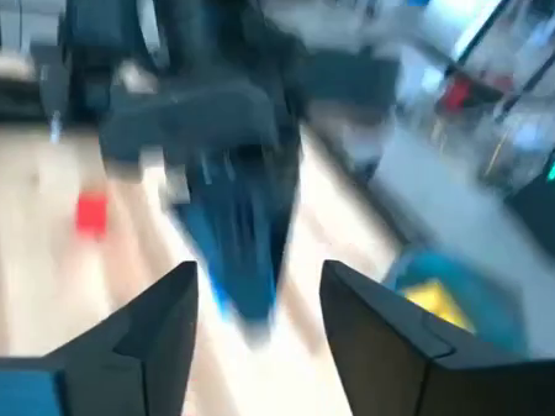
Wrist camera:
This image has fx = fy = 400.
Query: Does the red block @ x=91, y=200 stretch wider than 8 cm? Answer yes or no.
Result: no
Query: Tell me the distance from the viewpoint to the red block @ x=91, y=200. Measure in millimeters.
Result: 421 mm
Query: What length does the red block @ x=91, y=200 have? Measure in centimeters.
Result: 4.8 cm
